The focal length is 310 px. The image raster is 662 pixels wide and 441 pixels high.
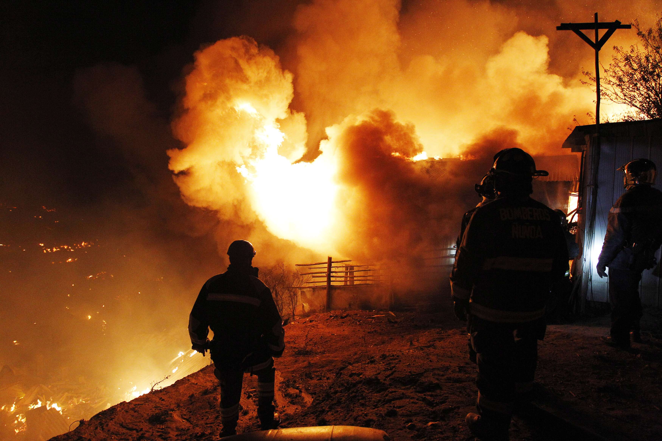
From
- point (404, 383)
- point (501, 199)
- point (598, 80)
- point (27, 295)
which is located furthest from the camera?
point (27, 295)

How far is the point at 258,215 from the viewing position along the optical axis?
16953 millimetres

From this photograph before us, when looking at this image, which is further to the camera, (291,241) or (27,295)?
(27,295)

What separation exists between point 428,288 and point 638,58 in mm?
11476

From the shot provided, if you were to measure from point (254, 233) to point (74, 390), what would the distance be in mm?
21292

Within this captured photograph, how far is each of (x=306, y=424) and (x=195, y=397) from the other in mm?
2930

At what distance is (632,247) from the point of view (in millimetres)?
3900

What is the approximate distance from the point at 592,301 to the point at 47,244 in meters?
42.0

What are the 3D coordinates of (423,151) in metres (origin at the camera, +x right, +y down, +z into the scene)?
(4.18, -3.13, 14.24)

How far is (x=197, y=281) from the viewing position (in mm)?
36406

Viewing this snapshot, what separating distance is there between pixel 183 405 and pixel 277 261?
17.6 meters

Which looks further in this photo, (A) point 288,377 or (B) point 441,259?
(B) point 441,259

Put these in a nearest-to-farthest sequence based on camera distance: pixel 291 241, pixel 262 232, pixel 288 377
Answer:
1. pixel 288 377
2. pixel 291 241
3. pixel 262 232

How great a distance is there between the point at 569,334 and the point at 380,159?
884 cm

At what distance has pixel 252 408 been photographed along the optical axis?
4531 mm

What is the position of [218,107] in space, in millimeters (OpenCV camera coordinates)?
(-4757, -4797, 13328)

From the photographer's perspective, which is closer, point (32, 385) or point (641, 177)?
point (641, 177)

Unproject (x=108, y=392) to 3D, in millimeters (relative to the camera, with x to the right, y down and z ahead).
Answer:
(-20158, 15596, 28516)

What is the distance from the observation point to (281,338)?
3127mm

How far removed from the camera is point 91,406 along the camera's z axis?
26.1 meters

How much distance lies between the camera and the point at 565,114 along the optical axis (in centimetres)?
1227

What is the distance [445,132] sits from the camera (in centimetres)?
1689

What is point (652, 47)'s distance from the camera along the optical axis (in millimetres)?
11445
